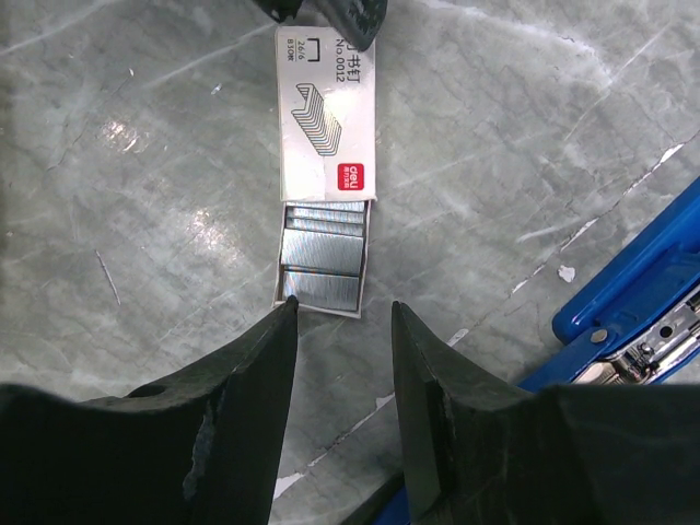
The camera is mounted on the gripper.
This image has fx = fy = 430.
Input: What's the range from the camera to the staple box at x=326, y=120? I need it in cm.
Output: Approximately 14.1 cm.
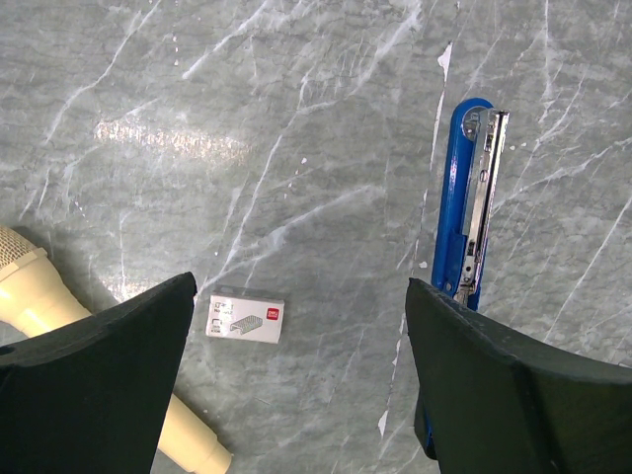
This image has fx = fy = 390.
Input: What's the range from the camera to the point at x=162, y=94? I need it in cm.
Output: Approximately 26.9 cm.
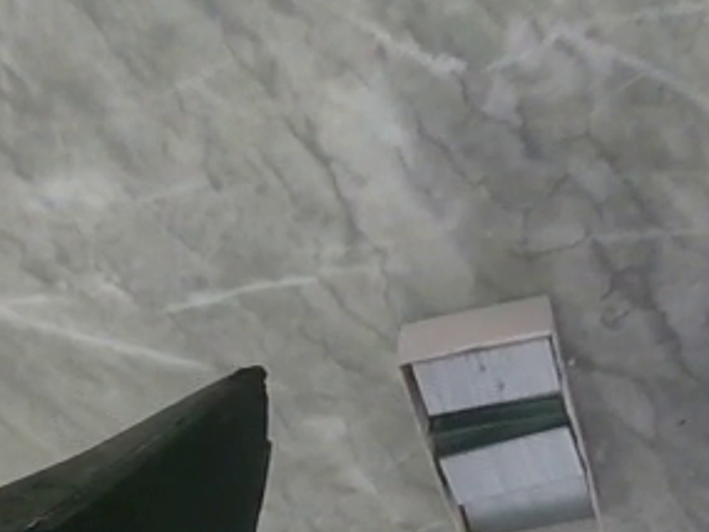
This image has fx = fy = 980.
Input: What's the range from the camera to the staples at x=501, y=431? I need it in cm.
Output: Approximately 18.7 cm.
